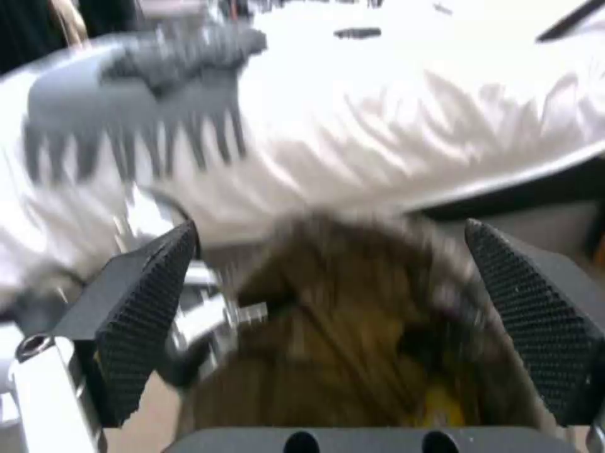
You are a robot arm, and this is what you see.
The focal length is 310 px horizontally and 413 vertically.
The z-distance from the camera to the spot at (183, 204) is 60.8cm.
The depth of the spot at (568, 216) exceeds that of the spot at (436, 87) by 23.3cm.
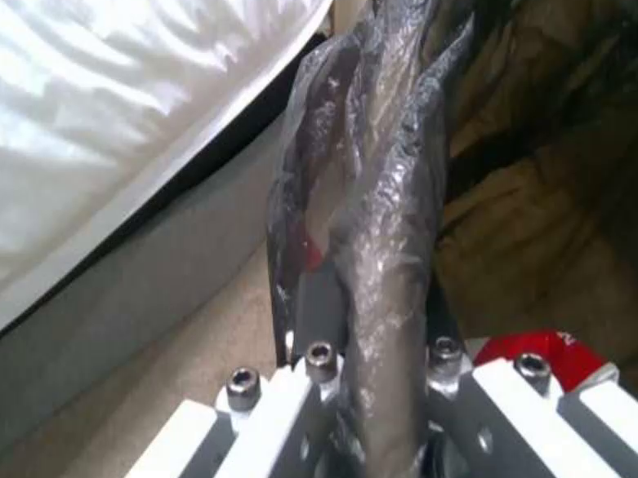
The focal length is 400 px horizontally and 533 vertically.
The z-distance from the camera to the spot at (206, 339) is 74.1cm.
